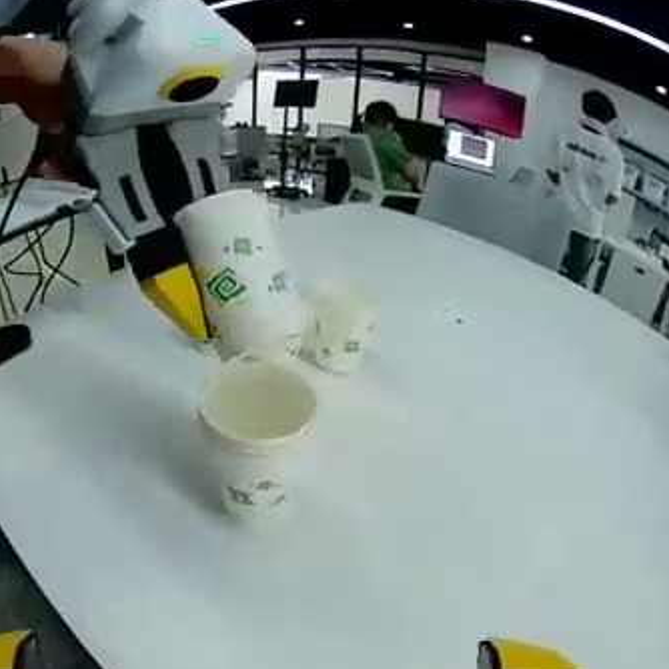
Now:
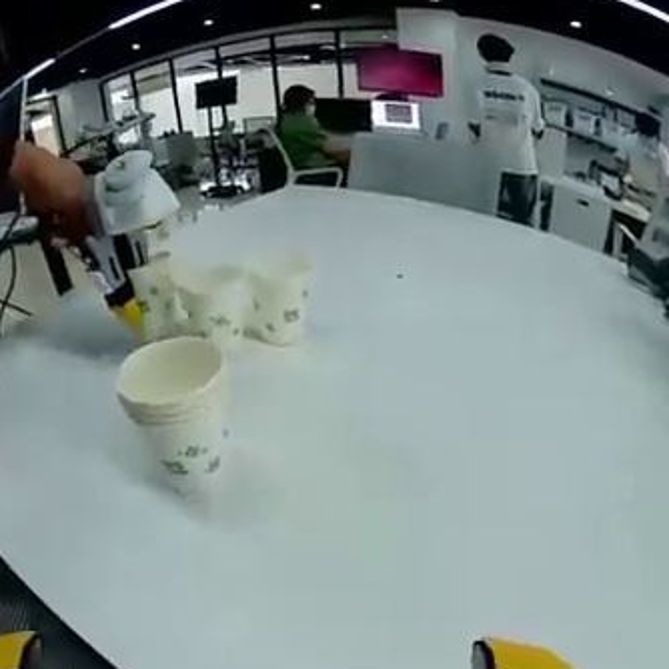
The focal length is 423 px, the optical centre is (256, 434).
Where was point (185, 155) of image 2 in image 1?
[254, 149]
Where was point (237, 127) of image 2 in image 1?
[310, 130]
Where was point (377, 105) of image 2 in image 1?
[454, 135]
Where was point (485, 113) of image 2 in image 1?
[562, 164]
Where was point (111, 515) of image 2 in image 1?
[133, 521]
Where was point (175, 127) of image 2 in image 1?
[248, 119]
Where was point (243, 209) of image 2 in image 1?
[309, 217]
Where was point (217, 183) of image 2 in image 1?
[281, 183]
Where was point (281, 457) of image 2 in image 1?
[319, 493]
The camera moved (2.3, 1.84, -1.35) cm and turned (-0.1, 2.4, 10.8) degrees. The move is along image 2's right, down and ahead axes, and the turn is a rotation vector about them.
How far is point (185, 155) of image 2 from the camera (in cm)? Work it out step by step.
Same point in image 1: (254, 149)
Lens distortion: too large to triangulate
Depth ≈ 437.7 cm
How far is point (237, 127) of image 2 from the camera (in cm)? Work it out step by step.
Same point in image 1: (310, 130)
Lens distortion: too large to triangulate
Depth ≈ 421.9 cm
